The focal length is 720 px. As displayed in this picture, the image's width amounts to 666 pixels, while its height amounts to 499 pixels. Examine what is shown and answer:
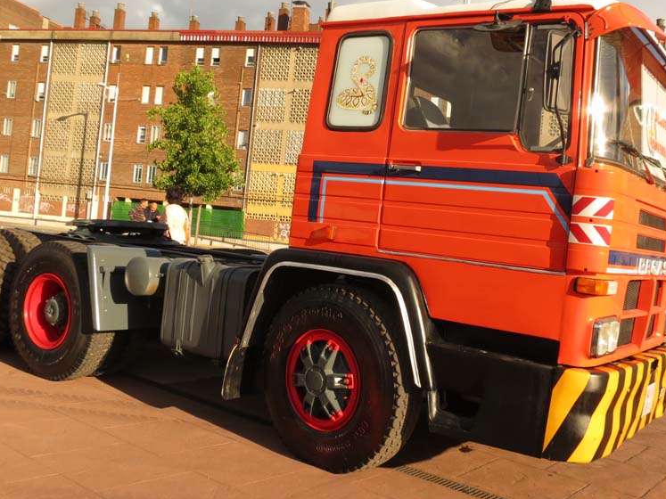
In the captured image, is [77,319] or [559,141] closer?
[559,141]

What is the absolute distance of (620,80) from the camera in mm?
3922

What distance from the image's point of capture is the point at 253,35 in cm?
4734

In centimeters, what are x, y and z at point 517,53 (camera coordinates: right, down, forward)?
(102, -108, 391)

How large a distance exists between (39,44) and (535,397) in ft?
190

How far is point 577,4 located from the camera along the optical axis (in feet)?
12.3

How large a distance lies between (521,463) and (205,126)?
31.4 meters

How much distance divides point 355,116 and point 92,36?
52335 mm

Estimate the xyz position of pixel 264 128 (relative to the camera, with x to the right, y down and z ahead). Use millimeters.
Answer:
(-4537, -8003, 47476)

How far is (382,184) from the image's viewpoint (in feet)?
14.3

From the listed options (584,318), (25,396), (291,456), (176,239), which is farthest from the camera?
(176,239)

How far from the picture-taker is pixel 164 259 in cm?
572

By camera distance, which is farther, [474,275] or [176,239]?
[176,239]

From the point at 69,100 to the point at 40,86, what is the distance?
3.13 metres

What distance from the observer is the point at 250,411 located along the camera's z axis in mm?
5668

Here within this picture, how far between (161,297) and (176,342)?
502 mm

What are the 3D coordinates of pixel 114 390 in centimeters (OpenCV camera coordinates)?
(-180, 117, 598)

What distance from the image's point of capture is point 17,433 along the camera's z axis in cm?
463

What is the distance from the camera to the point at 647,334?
14.9 ft

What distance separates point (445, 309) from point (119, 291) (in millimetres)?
2901

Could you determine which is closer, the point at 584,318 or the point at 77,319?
the point at 584,318

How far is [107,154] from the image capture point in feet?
170

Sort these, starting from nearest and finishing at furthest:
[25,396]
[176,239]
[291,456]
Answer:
[291,456], [25,396], [176,239]
